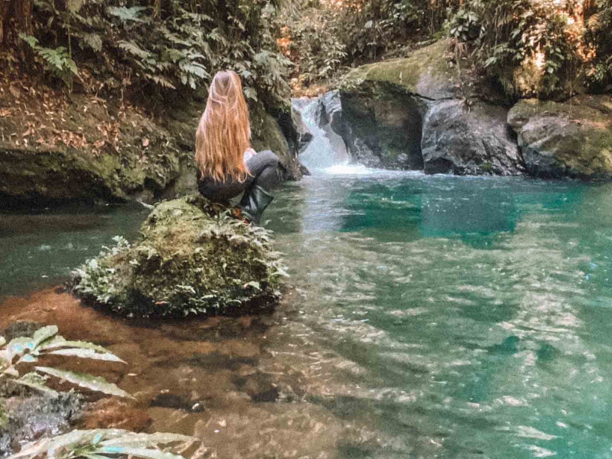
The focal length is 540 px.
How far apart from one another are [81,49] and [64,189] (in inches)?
110

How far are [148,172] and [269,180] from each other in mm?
5234

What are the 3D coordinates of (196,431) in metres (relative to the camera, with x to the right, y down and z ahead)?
(-0.56, 1.03, 2.82)

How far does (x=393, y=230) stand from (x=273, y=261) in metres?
3.48

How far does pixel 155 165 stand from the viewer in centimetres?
996

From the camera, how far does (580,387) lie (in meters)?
3.28

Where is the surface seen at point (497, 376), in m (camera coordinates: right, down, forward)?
(1.20, 0.92, 3.44)

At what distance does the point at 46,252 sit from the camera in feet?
21.1

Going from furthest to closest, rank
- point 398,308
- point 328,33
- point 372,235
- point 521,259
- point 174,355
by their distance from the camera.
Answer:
point 328,33 → point 372,235 → point 521,259 → point 398,308 → point 174,355

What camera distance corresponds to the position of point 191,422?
9.49 ft

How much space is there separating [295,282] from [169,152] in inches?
227

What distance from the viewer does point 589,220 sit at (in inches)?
328

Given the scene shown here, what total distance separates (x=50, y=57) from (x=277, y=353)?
23.8 ft

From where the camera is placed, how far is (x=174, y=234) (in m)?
4.58

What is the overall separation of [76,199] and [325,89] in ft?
43.1

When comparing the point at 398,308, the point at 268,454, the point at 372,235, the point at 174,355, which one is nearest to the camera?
the point at 268,454

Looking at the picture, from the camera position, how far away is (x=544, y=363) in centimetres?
360

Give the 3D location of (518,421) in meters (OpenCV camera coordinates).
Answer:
(1.14, 1.03, 2.94)

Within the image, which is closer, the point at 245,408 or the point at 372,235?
the point at 245,408

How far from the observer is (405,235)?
25.0 ft

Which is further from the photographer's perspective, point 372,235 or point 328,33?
point 328,33

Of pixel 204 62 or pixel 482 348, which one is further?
pixel 204 62

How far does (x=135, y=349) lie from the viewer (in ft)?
12.5
